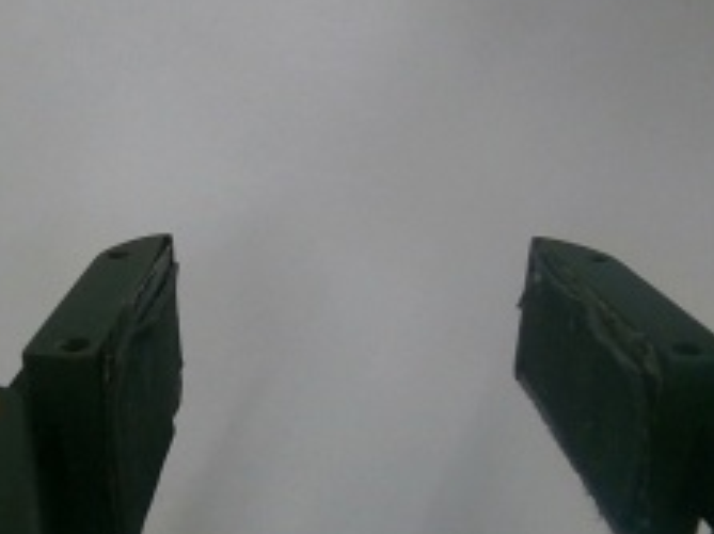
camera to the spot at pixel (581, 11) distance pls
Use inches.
That's 9in.
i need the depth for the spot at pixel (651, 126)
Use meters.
That's 0.23m.
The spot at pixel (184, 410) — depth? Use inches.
I'd estimate 6in.
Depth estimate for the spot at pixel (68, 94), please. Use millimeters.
The spot at pixel (68, 94) sits about 184mm away.
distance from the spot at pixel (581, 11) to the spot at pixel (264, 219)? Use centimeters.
The distance is about 13cm.
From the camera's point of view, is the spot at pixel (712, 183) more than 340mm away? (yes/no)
no
